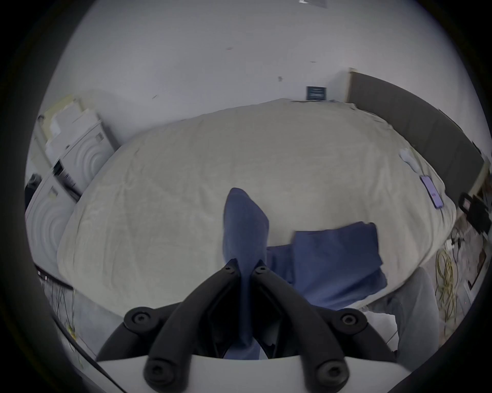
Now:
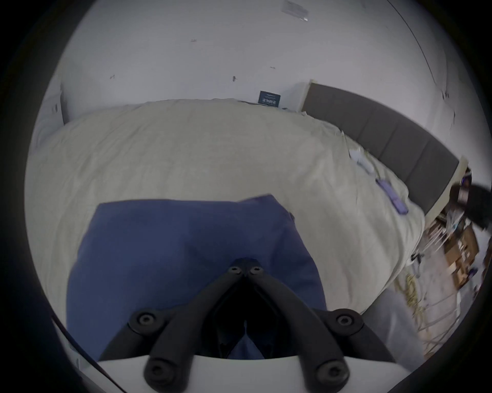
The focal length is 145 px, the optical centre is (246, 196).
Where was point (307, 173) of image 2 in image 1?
[374, 185]
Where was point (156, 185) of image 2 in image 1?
[293, 213]
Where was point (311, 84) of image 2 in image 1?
[352, 73]
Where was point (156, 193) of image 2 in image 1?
[296, 218]
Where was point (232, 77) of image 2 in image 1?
[276, 77]
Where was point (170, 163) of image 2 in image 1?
[291, 192]
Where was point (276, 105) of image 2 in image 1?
[324, 98]
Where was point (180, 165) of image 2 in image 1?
[300, 193]
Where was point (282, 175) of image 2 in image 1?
[360, 191]
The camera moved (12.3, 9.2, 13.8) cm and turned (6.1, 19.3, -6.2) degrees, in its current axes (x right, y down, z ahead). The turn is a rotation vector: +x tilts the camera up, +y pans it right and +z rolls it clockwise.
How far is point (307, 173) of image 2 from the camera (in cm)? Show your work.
Match in image 1: (374, 185)
Lens distortion: too large to triangulate
Estimated depth ≈ 29.1 cm
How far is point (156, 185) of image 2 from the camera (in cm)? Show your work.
Match in image 1: (293, 213)
Lens distortion: too large to triangulate
Estimated depth ≈ 18.8 cm
